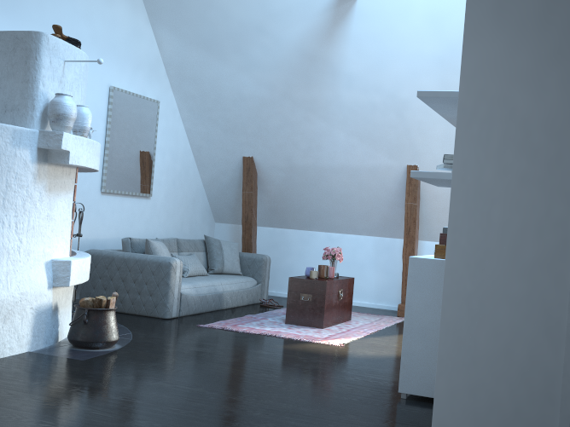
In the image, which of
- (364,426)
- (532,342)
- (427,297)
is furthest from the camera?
(427,297)

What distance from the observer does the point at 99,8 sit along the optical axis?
327 inches

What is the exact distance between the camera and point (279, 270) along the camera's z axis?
10.6 meters

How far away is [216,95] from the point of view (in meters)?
9.53

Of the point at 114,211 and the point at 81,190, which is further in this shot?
the point at 114,211

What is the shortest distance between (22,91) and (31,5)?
2.16 m

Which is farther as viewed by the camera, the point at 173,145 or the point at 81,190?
the point at 173,145

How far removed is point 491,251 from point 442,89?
6.03m

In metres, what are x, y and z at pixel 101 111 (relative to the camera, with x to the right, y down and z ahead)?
(-2.02, -1.13, 8.46)

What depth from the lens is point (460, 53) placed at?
7.95 meters

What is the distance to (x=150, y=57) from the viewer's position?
925 centimetres

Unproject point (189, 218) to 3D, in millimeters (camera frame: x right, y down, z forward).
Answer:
(-1286, 70, 10373)

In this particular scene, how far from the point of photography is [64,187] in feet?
19.5

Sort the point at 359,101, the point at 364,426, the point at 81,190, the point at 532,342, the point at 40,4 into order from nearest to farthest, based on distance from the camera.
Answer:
the point at 532,342, the point at 364,426, the point at 40,4, the point at 81,190, the point at 359,101

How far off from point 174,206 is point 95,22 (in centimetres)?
268

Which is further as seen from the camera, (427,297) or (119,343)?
(119,343)

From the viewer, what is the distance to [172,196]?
32.6 feet

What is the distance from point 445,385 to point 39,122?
13.0 ft

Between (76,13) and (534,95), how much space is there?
6.54 m

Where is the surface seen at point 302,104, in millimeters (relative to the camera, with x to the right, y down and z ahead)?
(213, -1316, 9130)

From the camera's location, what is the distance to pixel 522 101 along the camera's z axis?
246 cm

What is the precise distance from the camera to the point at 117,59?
866 cm

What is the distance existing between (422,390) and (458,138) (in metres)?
2.47
